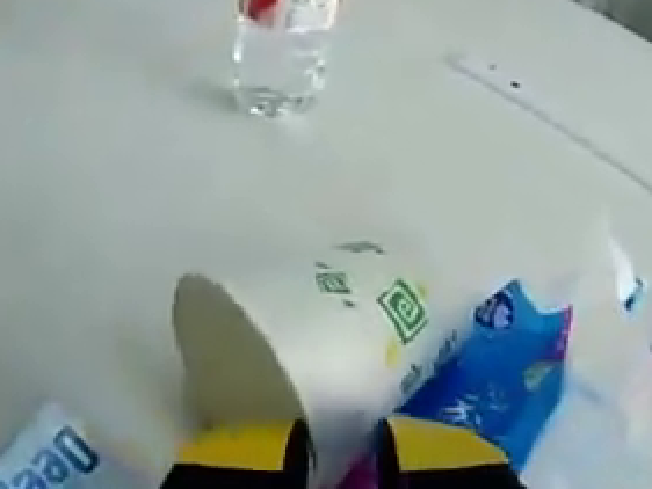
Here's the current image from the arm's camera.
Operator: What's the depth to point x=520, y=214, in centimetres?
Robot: Roughly 28.1 cm.
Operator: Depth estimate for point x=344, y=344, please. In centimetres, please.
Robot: About 11.6 cm.
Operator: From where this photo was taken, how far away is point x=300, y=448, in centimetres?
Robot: That's 10.4 cm.
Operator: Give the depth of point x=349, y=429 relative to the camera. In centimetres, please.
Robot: 11.3 cm or so.
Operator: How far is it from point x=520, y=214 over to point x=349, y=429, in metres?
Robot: Approximately 0.211 m.
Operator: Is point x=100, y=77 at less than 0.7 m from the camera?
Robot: Yes.
